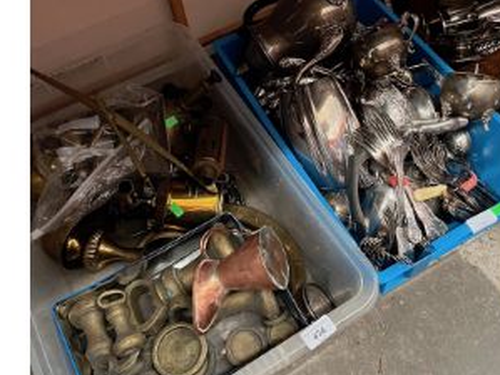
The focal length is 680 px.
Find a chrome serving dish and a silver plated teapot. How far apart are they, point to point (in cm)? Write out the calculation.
Chrome serving dish: at (320, 129), depth ≈ 98.2 cm
Silver plated teapot: at (298, 20), depth ≈ 103.7 cm
Difference in the image plane ≈ 17.4 cm
Depth difference = 103.7 − 98.2 = 5.5 cm
Total distance = √(difference in the image plane² + depth difference²) = √(17.4² + 5.5²) = 18.2 cm
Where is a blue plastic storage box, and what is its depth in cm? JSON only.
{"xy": [482, 138], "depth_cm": 104.2}
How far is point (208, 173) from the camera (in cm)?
101.4
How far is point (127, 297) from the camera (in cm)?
92.3
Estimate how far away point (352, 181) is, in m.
0.968
